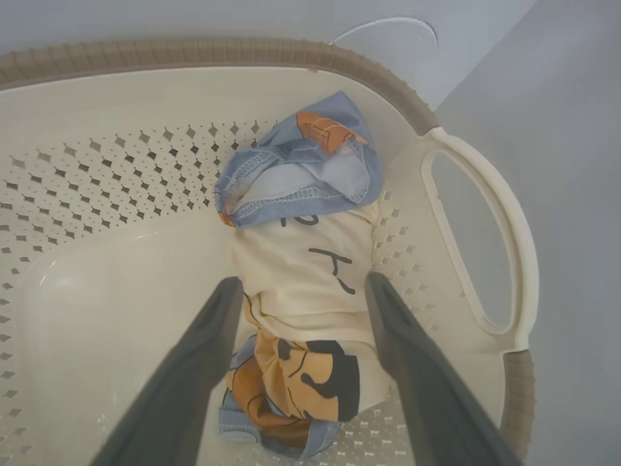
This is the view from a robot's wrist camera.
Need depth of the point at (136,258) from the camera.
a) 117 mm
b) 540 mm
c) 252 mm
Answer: c)
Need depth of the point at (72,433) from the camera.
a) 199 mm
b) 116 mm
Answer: a)
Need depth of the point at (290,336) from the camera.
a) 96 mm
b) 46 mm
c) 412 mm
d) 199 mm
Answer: d)
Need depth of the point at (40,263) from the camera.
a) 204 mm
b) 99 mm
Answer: a)
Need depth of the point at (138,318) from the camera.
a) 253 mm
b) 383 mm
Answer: a)
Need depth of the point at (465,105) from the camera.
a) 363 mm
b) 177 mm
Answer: a)
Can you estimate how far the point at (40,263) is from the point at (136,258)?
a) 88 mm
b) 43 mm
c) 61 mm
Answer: c)
